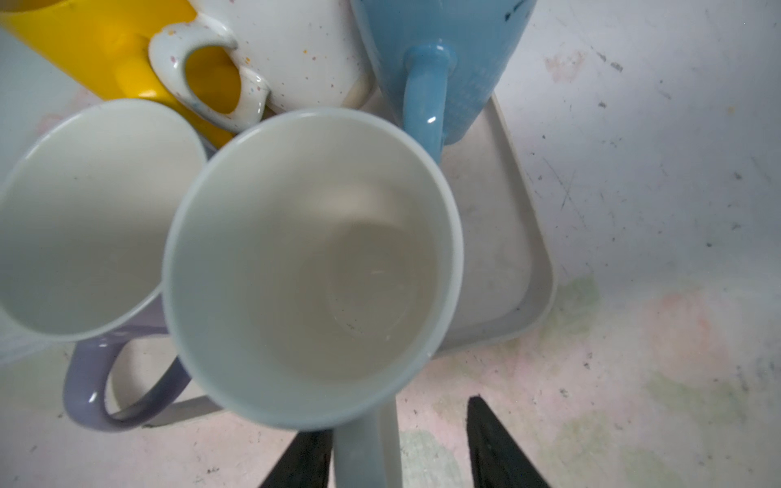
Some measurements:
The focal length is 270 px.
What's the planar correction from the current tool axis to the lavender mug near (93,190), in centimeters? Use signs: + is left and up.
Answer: 12.8, 5.8
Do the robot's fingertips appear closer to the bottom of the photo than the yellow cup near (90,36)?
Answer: yes
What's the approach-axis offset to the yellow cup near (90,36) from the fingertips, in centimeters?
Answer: 8.0
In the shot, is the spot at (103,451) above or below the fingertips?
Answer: below
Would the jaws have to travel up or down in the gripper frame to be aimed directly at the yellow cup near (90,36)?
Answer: up
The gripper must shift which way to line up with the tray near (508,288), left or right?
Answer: right
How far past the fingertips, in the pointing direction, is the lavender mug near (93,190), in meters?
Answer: 0.056
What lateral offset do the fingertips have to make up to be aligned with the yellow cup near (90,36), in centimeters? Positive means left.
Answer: 12.5
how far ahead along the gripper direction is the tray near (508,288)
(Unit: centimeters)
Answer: 7.9
